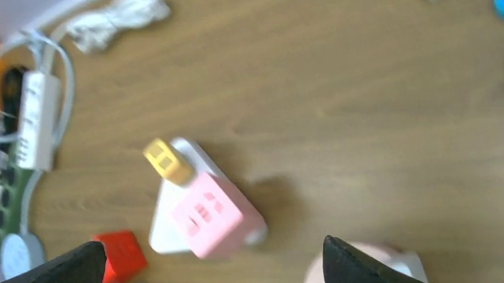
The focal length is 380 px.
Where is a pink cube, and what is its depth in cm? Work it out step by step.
Position in the image: (216, 217)
Opposite edges: (188, 188), (239, 247)
Size in pixels = √((239 − 188)² + (247 − 188)²) = 78 px
Physical size ≈ 7.6 cm
Depth = focal length × physical size / size in pixels = 380 × 7.6 / 78 = 37.0 cm
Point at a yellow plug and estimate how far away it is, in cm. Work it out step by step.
Position in the image: (163, 157)
Opposite edges: (158, 172), (178, 153)
Size in pixels = √((178 − 158)² + (172 − 153)²) = 28 px
Physical size ≈ 2.8 cm
Depth = focal length × physical size / size in pixels = 380 × 2.8 / 28 = 38.0 cm
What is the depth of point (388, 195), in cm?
33.8
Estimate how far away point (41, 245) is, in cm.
66.4
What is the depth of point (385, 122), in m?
0.338
